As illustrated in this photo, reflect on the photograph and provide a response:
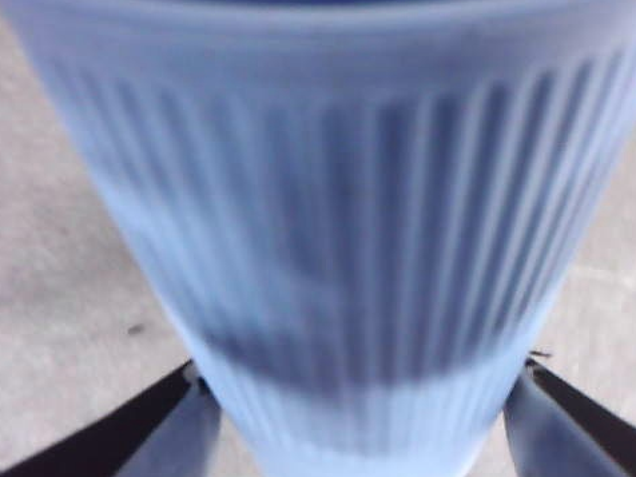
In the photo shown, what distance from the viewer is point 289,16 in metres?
0.051

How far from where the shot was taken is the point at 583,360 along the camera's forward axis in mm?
390

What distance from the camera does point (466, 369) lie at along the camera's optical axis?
0.088m

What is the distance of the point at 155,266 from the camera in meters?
0.082

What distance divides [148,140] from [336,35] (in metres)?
0.024

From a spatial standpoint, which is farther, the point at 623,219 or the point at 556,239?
the point at 623,219

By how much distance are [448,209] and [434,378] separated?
0.108 ft

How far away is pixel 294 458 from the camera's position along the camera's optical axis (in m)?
0.106

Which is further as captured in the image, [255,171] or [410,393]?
[410,393]

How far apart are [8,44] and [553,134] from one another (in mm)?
129

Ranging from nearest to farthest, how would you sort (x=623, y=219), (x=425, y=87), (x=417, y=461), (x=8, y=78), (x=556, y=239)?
(x=425, y=87) < (x=556, y=239) < (x=417, y=461) < (x=8, y=78) < (x=623, y=219)

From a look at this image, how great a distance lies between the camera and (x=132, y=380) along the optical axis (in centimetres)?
20.6

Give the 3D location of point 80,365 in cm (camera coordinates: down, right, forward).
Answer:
(3.9, -7.3, 19.4)

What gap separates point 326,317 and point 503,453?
0.374m

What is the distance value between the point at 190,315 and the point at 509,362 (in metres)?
0.051

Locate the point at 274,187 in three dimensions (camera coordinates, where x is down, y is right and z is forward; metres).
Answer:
(-0.005, -0.004, 0.062)

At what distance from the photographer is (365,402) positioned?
0.289 feet

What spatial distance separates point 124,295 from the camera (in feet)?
0.622

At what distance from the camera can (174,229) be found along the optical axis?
0.072 meters

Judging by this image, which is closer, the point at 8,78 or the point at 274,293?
the point at 274,293

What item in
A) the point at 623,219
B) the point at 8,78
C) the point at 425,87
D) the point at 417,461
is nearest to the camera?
the point at 425,87

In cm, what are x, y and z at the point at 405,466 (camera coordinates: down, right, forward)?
(4.0, 1.5, 10.5)

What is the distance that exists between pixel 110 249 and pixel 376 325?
12.4 centimetres
